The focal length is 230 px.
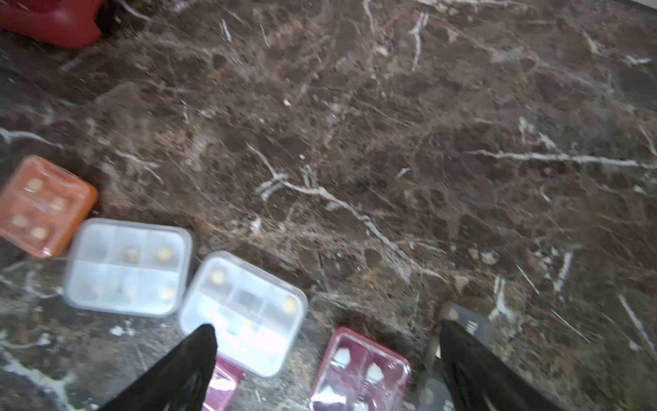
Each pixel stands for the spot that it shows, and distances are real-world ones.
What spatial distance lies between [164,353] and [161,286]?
0.202 feet

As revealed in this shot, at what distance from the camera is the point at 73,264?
19.9 centimetres

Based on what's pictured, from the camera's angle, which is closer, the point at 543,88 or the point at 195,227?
the point at 195,227

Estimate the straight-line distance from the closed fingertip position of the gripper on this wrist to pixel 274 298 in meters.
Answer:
0.112

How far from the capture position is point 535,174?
0.231 meters

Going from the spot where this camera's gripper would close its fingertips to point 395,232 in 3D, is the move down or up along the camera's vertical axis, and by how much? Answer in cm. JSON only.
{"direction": "up", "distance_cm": 2.5}

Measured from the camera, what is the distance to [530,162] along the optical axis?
23.3 centimetres

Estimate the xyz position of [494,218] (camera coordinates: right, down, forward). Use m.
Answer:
(0.163, 0.013, 0.224)

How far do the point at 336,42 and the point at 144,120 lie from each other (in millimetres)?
214

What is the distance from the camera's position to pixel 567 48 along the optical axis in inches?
9.95

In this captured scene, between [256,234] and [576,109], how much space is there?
352 millimetres

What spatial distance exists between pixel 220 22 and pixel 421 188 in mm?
272

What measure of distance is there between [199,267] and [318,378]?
14.1 centimetres

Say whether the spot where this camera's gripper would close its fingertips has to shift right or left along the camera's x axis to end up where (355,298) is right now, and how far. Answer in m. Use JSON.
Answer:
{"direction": "right", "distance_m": 0.025}

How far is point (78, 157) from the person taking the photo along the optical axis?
0.227 metres

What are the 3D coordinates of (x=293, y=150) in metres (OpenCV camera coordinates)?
(-0.034, -0.050, 0.231)

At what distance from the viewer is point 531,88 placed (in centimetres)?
24.5

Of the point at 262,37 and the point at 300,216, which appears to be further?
the point at 262,37

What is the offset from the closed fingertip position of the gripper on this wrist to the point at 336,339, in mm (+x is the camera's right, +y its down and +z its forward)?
(7, 55, 97)

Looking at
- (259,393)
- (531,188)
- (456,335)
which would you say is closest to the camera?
(456,335)

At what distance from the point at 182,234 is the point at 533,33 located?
0.414 meters

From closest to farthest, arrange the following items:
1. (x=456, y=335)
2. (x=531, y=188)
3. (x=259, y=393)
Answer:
1. (x=456, y=335)
2. (x=259, y=393)
3. (x=531, y=188)

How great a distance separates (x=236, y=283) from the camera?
19.8cm

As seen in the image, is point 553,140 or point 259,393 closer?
point 259,393

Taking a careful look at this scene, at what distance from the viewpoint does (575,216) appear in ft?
0.739

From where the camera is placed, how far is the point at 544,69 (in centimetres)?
24.8

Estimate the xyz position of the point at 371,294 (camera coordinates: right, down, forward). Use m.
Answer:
(0.040, 0.078, 0.213)
